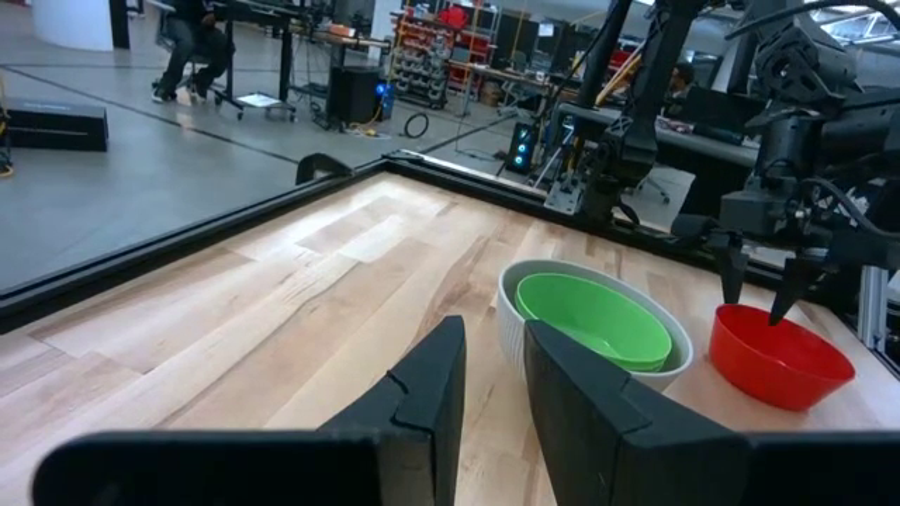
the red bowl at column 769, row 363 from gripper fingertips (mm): 429
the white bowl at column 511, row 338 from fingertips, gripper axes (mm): right 35, down 129, forward 225
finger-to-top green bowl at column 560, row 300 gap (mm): 321
